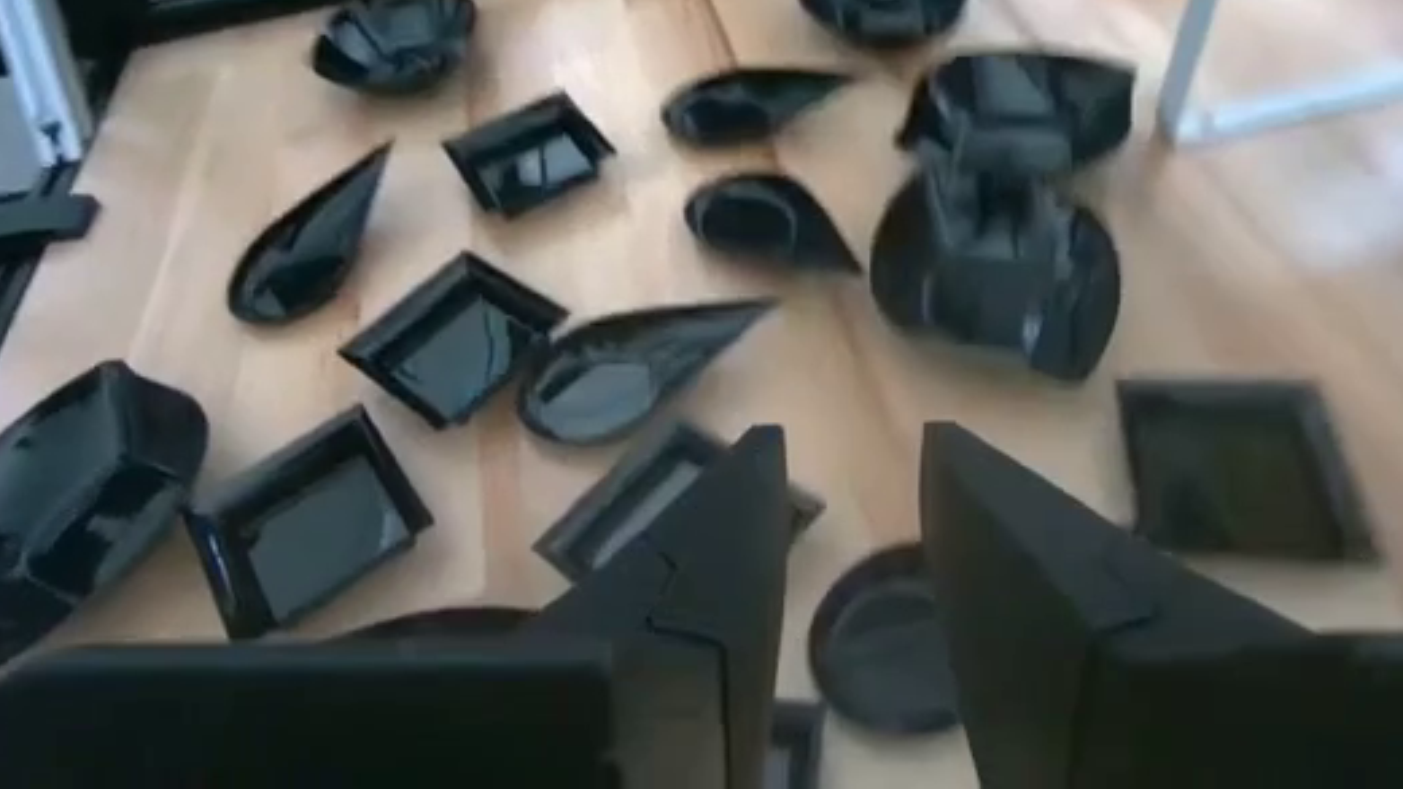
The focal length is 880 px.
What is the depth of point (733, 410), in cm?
30.2
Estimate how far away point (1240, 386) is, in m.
0.284
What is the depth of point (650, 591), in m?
0.063
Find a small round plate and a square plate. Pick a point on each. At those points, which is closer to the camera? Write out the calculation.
Small round plate: pixel (876, 639), depth ≈ 23.6 cm
Square plate: pixel (1242, 477), depth ≈ 26.1 cm
Depths: 23.6 < 26.1
Closer to the camera: small round plate
